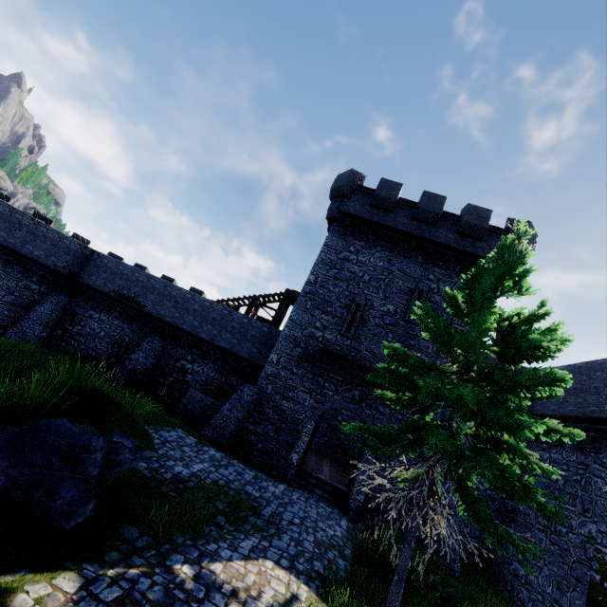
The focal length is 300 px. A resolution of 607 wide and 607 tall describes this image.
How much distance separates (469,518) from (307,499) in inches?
320

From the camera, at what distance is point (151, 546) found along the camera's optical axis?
5.75 m

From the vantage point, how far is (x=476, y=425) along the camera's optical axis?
24.6ft

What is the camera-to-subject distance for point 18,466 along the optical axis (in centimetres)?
472

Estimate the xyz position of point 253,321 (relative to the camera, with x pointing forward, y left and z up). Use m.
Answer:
(20.14, 3.30, -1.16)

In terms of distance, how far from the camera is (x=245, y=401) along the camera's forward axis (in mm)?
15156

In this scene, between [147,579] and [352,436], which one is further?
[352,436]

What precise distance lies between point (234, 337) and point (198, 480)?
10.9 metres

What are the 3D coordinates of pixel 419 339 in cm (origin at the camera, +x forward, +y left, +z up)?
(1583, -606, -185)

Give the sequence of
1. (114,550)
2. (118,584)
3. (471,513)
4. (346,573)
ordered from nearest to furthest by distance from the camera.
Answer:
1. (118,584)
2. (114,550)
3. (471,513)
4. (346,573)

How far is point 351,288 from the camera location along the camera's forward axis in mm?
17000

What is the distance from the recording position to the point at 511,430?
6062mm

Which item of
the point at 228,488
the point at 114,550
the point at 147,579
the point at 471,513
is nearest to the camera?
the point at 147,579

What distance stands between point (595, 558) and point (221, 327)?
19621 millimetres

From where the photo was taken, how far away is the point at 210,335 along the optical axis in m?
20.1

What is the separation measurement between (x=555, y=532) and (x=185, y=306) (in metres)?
22.2

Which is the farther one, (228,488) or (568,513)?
(568,513)

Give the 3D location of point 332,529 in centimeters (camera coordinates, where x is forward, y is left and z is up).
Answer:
(1051, -100, -783)

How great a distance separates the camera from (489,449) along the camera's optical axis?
22.7ft

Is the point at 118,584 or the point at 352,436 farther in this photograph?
the point at 352,436

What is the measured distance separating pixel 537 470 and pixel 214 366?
17.0 metres

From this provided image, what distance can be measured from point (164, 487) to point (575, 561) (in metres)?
14.6

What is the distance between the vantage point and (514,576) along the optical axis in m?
13.4
